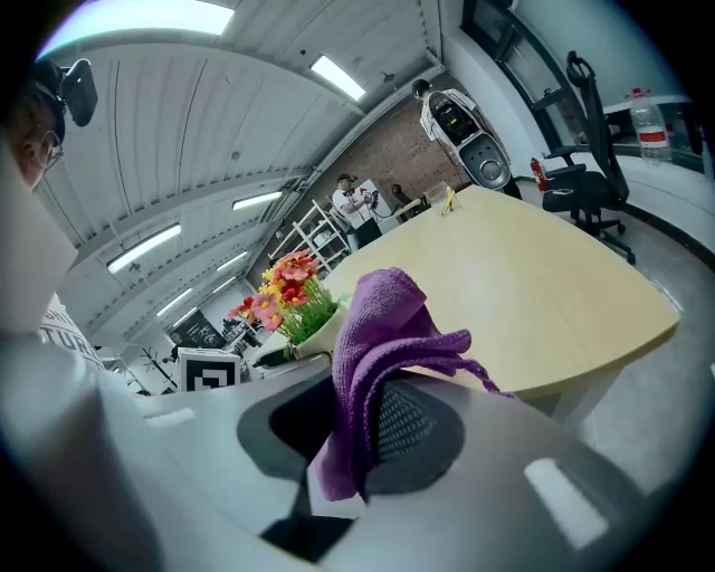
[request] Roughly how far is pixel (249, 192) from pixel (428, 174) in the actual scene (m)?
[reply] 3.93 m.
[request] How far from the camera would you say pixel (411, 131) is (m)?
[reply] 2.71 m.
[request] Which has the larger depth value, pixel (428, 174) or pixel (342, 388)?
[reply] Pixel (428, 174).
[request] How much is the distance from pixel (363, 389) to pixel (342, 388) (m)?
[reply] 0.01 m.
